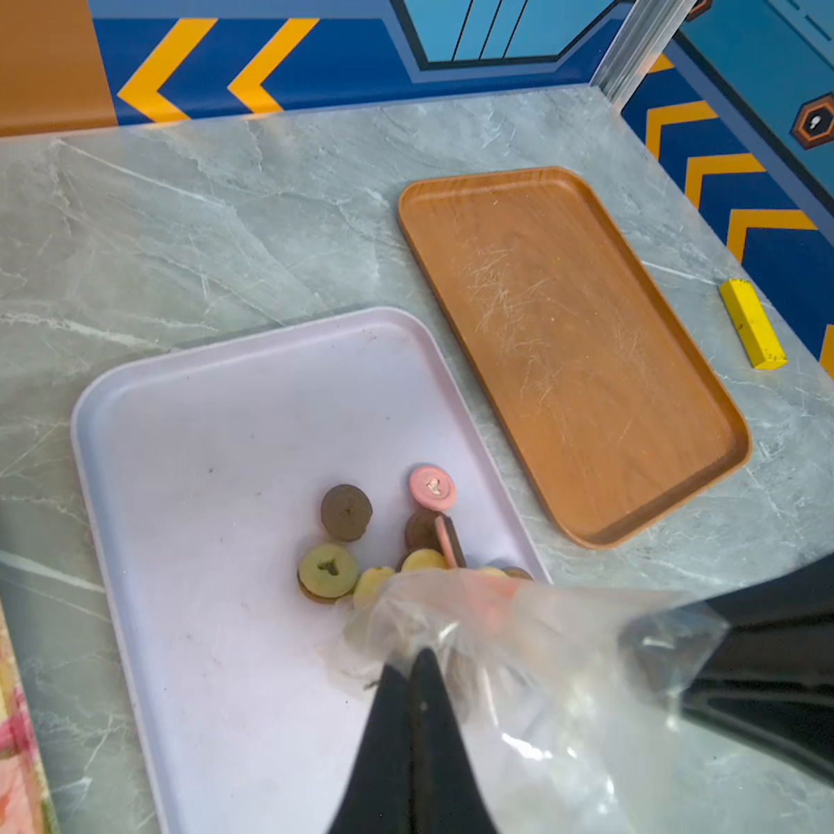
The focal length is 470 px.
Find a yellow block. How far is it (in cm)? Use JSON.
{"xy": [764, 349], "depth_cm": 44.3}
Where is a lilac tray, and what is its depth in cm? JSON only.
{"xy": [217, 436], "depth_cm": 27.0}
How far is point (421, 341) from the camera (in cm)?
33.8
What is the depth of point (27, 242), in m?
0.286
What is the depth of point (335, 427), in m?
0.295
